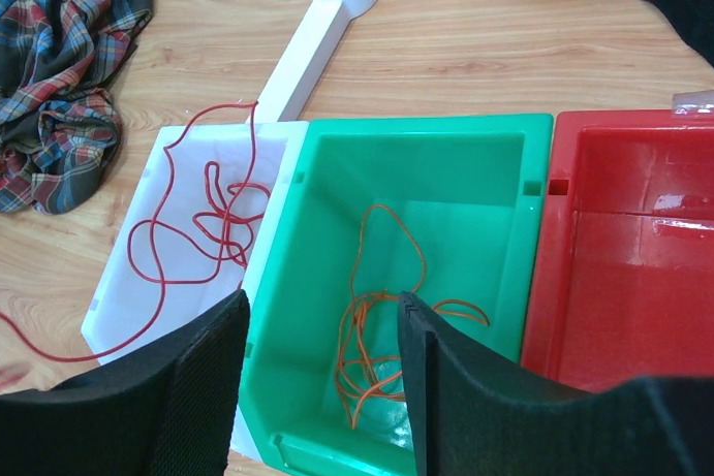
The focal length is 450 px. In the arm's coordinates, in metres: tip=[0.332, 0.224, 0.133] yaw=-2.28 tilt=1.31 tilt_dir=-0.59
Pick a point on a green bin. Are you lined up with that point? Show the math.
Green bin: pixel (456, 155)
Going straight down, the gripper lands at: (422, 358)
Error right in the picture ~ 0.041 m
Error up in the picture ~ 0.084 m
Picture right, in the arm's axes = (cos(yaw), sin(yaw)) = (cos(-2.28), sin(-2.28)) = (-0.651, -0.759)
Picture up, in the arm's axes = (-sin(yaw), cos(yaw)) = (0.759, -0.651)
Move = error right * picture right + error up * picture up = 0.041 * (-0.651, -0.759) + 0.084 * (0.759, -0.651) = (0.037, -0.086) m
New position = tip + move = (0.332, 0.224) + (0.037, -0.086) = (0.369, 0.138) m
Length of the move = sqrt(0.037**2 + (-0.086)**2) = 0.094 m
Lined up (within 0.02 m)? 0.094 >= 0.02, so no
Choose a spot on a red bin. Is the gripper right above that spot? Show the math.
Red bin: pixel (673, 279)
Going straight down, the gripper lands at: (422, 358)
Error right in the picture ~ 0.125 m
Error up in the picture ~ 0.027 m
Picture right, in the arm's axes = (cos(yaw), sin(yaw)) = (cos(-2.28), sin(-2.28)) = (-0.651, -0.759)
Picture up, in the arm's axes = (-sin(yaw), cos(yaw)) = (0.759, -0.651)
Move = error right * picture right + error up * picture up = 0.125 * (-0.651, -0.759) + 0.027 * (0.759, -0.651) = (-0.061, -0.112) m
New position = tip + move = (0.332, 0.224) + (-0.061, -0.112) = (0.271, 0.112) m
Length of the move = sqrt((-0.061)**2 + (-0.112)**2) = 0.128 m
Lined up (within 0.02 m)? 0.128 >= 0.02, so no
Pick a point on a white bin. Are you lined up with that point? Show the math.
White bin: pixel (208, 129)
Going straight down, the gripper lands at: (422, 358)
Error right in the picture ~ -0.104 m
Error up in the picture ~ 0.136 m
Picture right, in the arm's axes = (cos(yaw), sin(yaw)) = (cos(-2.28), sin(-2.28)) = (-0.651, -0.759)
Picture up, in the arm's axes = (-sin(yaw), cos(yaw)) = (0.759, -0.651)
Move = error right * picture right + error up * picture up = -0.104 * (-0.651, -0.759) + 0.136 * (0.759, -0.651) = (0.171, -0.010) m
New position = tip + move = (0.332, 0.224) + (0.171, -0.010) = (0.503, 0.214) m
Length of the move = sqrt(0.171**2 + (-0.010)**2) = 0.171 m
Lined up (within 0.02 m)? 0.171 >= 0.02, so no
